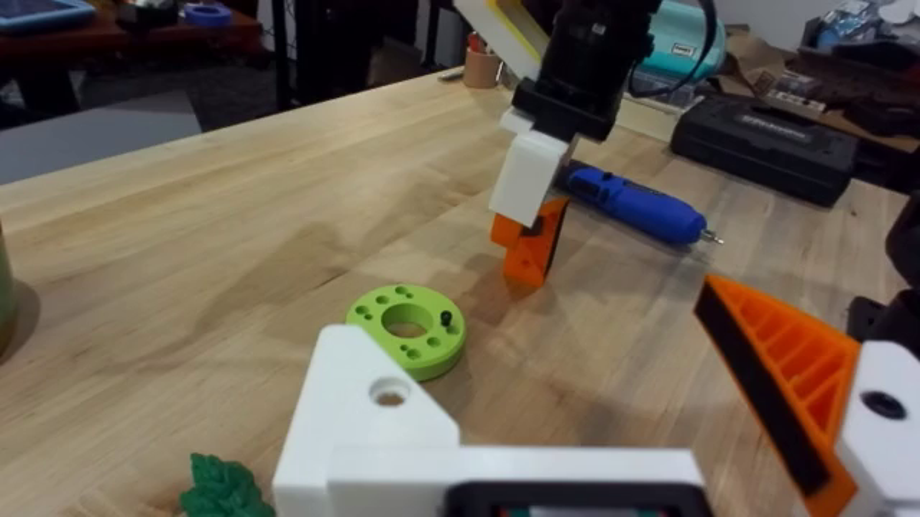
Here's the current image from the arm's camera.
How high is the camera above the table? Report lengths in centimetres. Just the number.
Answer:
28.2
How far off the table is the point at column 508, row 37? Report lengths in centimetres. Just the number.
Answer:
20.6
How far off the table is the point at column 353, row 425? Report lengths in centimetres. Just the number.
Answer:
21.3
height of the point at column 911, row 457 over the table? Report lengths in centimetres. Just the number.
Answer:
22.5
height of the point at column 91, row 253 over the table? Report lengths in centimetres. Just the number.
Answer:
0.0
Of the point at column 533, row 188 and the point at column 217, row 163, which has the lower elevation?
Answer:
point at column 217, row 163
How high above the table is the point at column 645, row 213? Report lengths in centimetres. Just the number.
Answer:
2.7
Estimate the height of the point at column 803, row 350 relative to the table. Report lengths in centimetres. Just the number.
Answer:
22.0
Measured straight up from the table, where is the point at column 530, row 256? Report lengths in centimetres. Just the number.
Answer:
2.8
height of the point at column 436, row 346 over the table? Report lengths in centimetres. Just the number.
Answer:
1.7
